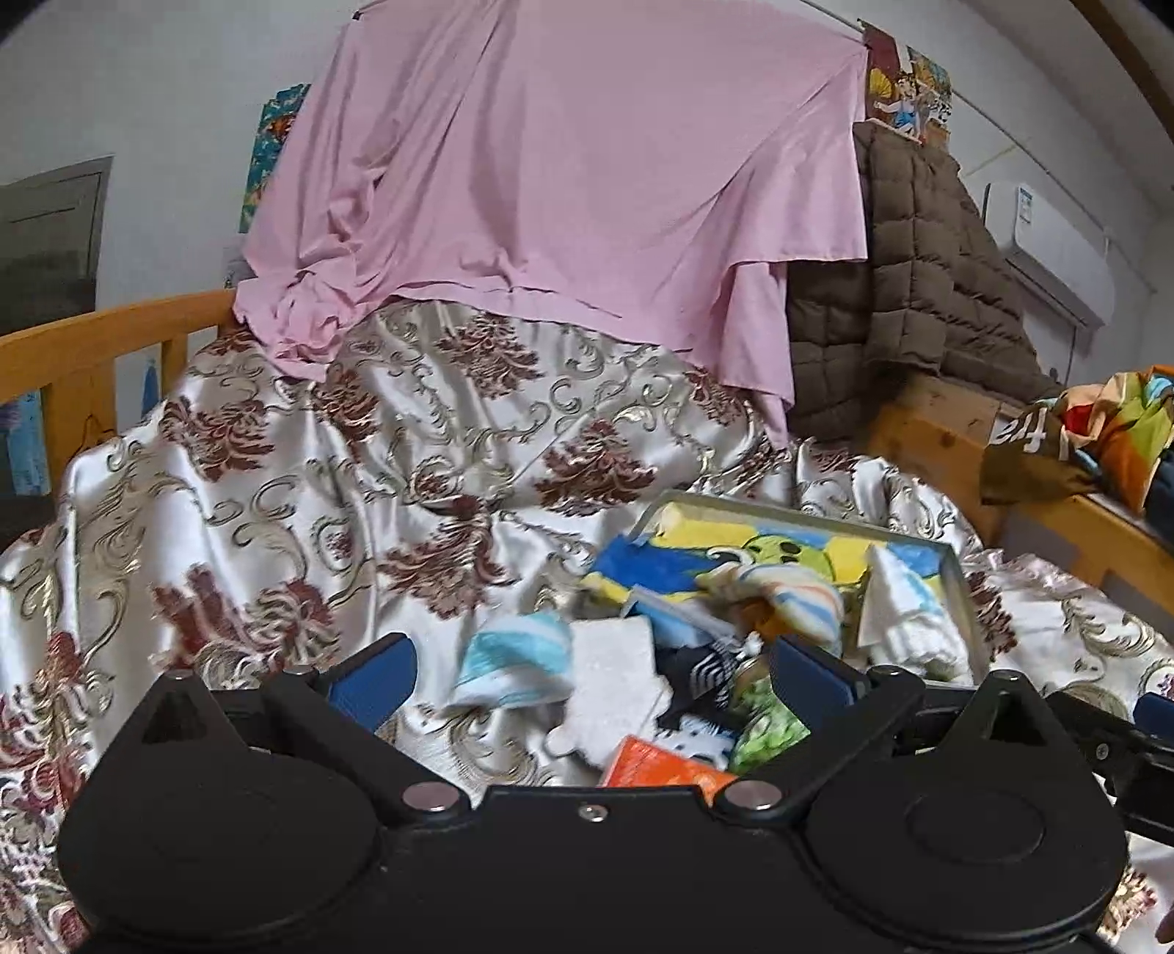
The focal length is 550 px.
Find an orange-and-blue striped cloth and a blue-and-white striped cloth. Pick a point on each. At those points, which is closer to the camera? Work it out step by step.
Orange-and-blue striped cloth: pixel (792, 594), depth ~ 36.4 cm
Blue-and-white striped cloth: pixel (514, 657), depth ~ 30.7 cm
Depths: 30.7 < 36.4
Closer to the camera: blue-and-white striped cloth
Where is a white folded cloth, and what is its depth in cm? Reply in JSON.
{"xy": [907, 617], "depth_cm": 36.3}
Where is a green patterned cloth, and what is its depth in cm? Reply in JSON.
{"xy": [767, 722], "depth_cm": 30.9}
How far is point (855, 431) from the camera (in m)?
0.87
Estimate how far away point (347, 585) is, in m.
0.36
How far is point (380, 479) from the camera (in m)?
0.57
